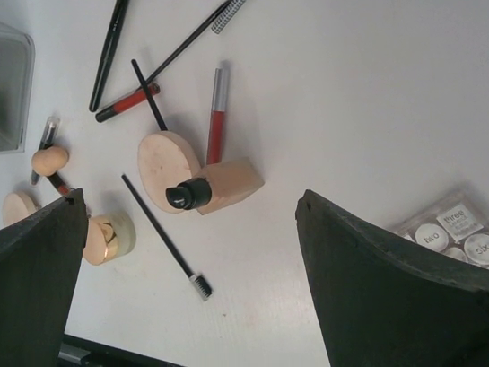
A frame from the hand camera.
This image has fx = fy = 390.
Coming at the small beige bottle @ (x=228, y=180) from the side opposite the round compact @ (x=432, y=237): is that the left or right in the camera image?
left
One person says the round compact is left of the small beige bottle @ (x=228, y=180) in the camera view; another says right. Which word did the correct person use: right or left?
right
